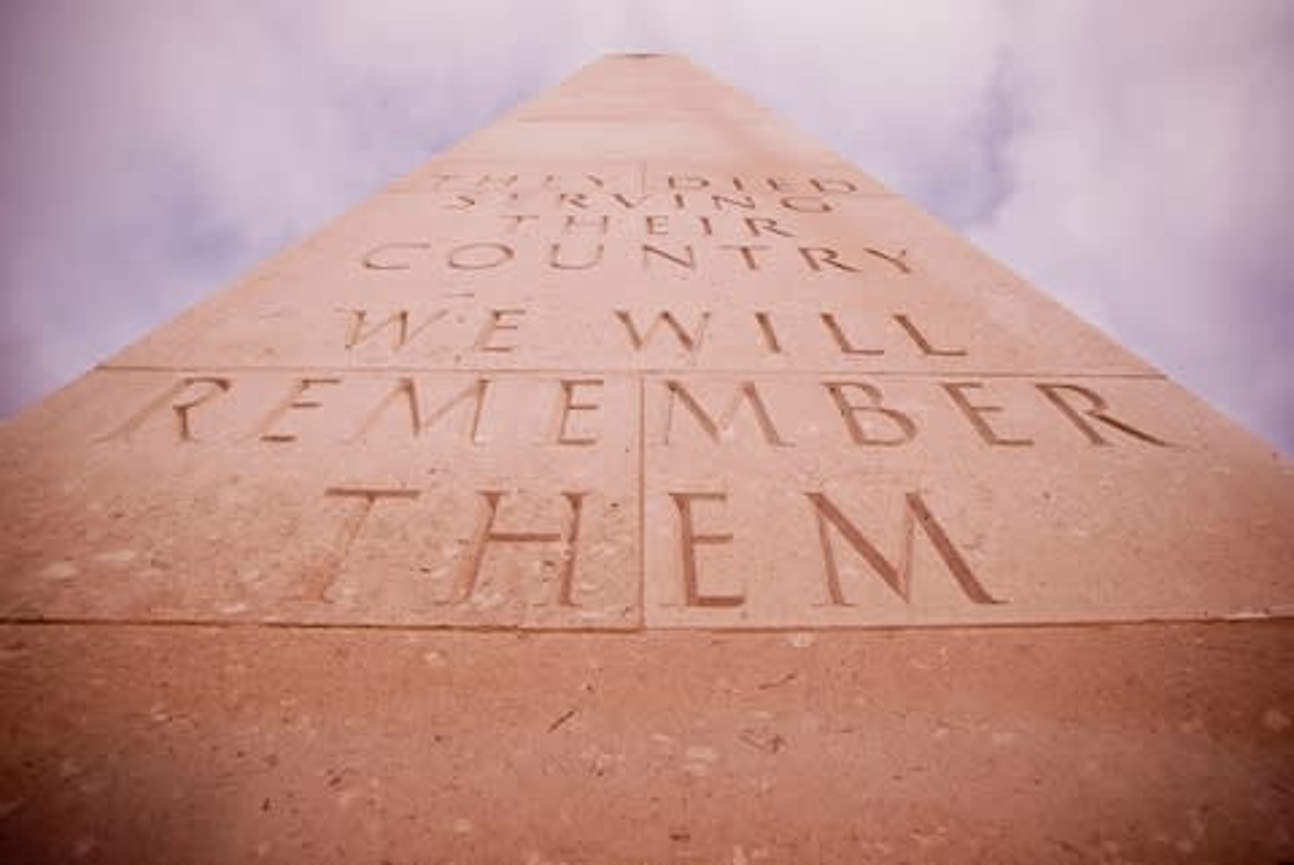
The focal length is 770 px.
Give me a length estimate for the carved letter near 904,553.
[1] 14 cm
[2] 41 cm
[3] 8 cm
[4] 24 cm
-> 1
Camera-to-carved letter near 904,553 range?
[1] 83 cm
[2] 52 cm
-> 2
